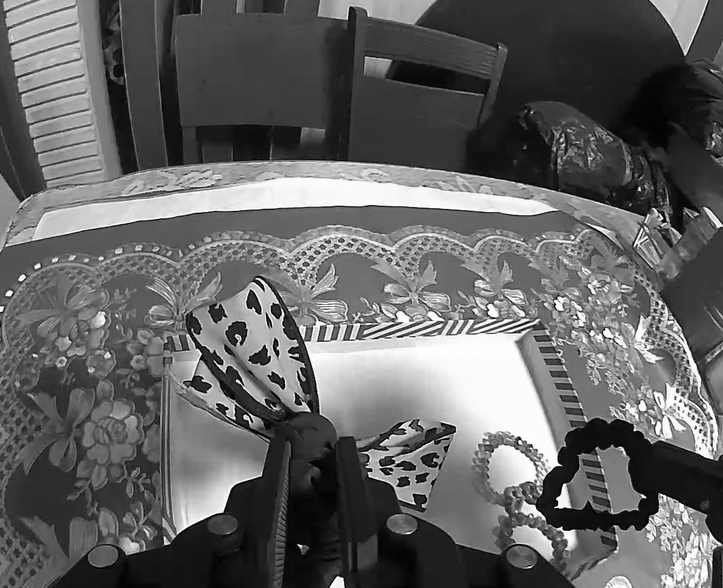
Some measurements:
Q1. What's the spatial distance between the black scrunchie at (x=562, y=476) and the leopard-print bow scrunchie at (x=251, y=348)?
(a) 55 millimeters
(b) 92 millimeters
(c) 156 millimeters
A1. c

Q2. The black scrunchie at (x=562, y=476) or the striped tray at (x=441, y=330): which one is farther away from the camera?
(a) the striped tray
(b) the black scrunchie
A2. a

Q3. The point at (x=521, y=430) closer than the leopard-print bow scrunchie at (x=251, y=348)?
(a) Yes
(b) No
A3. b

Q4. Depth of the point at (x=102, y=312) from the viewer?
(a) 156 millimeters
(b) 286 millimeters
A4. b

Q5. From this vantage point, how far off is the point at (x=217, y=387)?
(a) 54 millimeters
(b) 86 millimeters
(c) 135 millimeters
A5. c

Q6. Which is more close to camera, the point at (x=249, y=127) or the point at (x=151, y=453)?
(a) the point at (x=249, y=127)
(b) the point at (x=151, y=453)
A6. b

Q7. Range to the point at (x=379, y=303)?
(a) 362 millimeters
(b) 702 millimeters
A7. a

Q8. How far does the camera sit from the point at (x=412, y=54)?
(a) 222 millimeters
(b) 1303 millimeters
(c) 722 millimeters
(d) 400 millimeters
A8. c

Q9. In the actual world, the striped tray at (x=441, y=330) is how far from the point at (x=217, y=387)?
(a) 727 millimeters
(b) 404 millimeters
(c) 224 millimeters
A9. c

